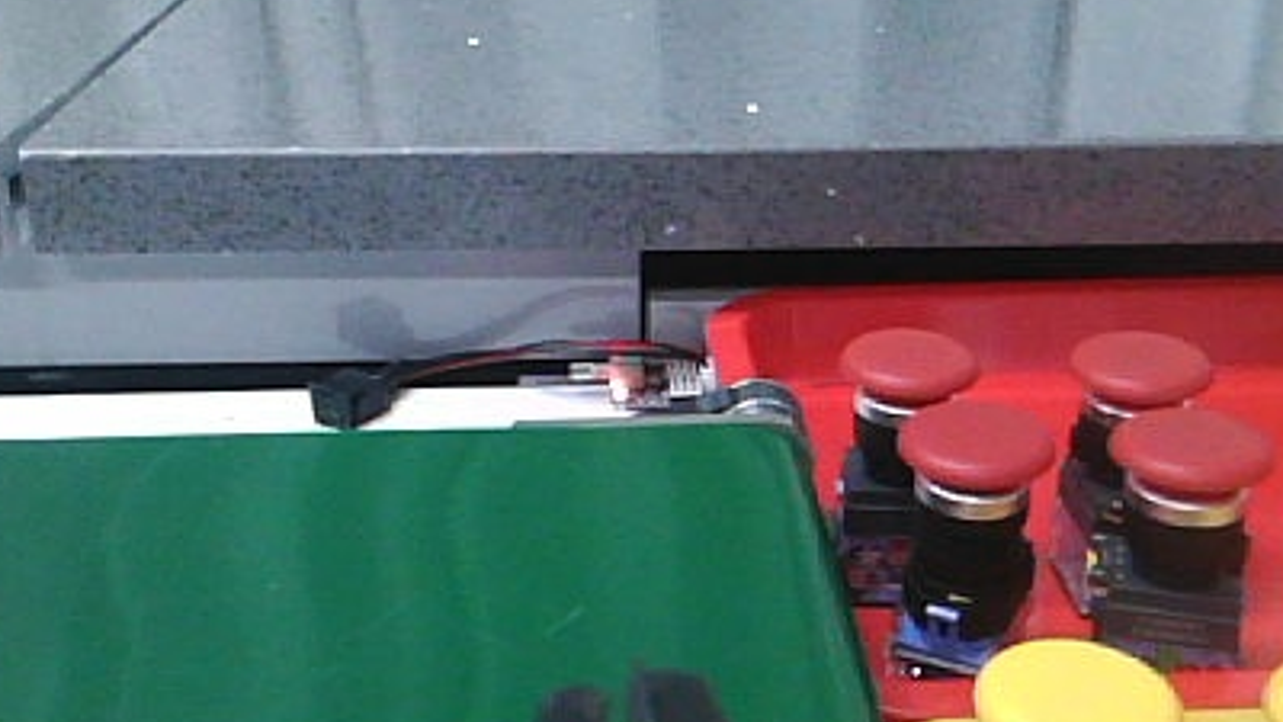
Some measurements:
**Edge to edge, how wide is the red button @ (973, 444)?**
About 0.037 metres

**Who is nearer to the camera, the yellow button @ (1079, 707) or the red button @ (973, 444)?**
The yellow button

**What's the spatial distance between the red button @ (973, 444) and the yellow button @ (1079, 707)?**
About 0.105 metres

